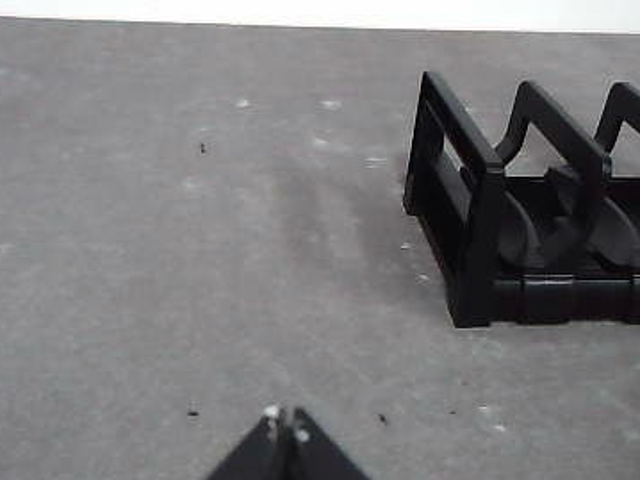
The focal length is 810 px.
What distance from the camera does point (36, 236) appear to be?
0.401m

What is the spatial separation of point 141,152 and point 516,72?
0.340 metres

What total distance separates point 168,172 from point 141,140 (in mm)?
49

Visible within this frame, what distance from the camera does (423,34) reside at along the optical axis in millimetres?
759

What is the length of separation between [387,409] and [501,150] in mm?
190

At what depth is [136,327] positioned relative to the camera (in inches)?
13.49

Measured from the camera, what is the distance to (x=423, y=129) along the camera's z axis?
0.436 m

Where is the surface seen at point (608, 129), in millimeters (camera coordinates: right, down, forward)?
(157, -60, 451)

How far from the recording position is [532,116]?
420 mm

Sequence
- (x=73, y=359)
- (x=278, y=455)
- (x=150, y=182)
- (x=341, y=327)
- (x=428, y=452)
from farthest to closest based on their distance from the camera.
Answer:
1. (x=150, y=182)
2. (x=341, y=327)
3. (x=73, y=359)
4. (x=428, y=452)
5. (x=278, y=455)

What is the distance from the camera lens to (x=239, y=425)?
0.975 ft

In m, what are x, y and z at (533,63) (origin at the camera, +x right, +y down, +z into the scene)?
(0.181, -0.150, 0.705)

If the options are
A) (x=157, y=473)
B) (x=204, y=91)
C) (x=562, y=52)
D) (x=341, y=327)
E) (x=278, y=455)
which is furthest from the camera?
(x=562, y=52)

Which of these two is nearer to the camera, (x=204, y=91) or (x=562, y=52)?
(x=204, y=91)

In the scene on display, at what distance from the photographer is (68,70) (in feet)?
2.020

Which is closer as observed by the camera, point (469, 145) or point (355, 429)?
point (355, 429)

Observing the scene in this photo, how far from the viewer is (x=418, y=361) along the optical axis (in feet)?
1.114

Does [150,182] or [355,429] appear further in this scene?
[150,182]

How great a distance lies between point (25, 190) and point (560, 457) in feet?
1.010

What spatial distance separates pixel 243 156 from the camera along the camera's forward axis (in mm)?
504

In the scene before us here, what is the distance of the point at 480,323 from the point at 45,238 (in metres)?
0.215

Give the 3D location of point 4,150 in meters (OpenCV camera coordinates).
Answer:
(-0.190, -0.054, 0.484)

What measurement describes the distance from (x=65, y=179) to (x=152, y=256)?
0.099m
